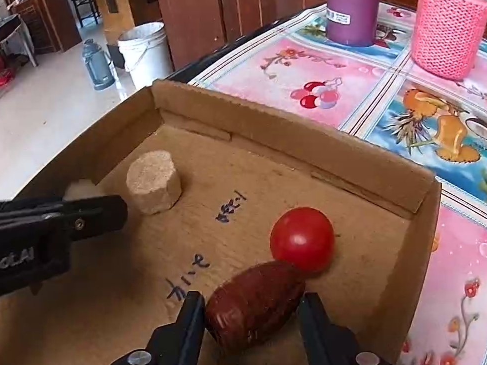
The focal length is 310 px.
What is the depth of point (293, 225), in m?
0.134
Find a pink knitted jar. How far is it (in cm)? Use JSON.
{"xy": [450, 23], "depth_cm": 20.5}
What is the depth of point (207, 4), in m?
1.121
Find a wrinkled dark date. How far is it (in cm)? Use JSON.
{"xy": [258, 300], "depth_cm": 11.6}
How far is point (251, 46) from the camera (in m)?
0.291
